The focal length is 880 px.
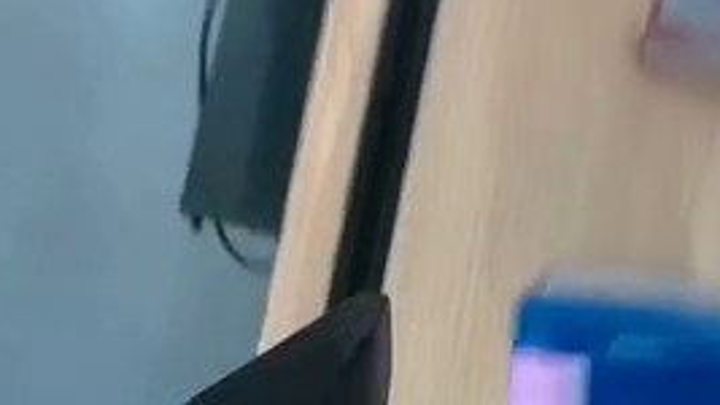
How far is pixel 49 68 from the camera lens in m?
1.315

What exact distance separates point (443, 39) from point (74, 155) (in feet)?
3.681

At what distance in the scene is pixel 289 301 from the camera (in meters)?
0.308

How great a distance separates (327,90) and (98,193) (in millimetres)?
1046

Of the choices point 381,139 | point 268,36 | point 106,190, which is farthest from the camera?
point 106,190

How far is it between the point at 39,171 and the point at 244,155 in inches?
29.55

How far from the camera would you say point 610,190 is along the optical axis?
248 mm

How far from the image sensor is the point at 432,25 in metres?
0.266

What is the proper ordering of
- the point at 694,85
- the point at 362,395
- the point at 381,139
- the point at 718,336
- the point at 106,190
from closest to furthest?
1. the point at 362,395
2. the point at 718,336
3. the point at 694,85
4. the point at 381,139
5. the point at 106,190

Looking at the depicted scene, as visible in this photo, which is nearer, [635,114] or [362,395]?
[362,395]

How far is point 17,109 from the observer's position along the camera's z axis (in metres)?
1.327

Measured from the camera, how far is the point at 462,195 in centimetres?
25.9

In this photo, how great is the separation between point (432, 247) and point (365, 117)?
0.056 meters

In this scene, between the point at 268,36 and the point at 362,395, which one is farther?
the point at 268,36

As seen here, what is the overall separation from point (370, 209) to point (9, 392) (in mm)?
1171

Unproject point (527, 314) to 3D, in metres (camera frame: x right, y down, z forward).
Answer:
(0.027, 0.018, 0.140)

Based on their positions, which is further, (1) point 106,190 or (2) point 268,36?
(1) point 106,190

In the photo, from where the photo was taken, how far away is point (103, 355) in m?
1.289

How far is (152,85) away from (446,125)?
1.066 m

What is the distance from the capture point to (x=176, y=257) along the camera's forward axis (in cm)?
126.2

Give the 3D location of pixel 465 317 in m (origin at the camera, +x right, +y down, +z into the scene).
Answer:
(0.032, 0.034, 0.259)

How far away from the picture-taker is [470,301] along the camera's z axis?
25.9 centimetres

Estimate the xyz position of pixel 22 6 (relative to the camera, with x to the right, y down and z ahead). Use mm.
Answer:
(-467, -278, 1327)
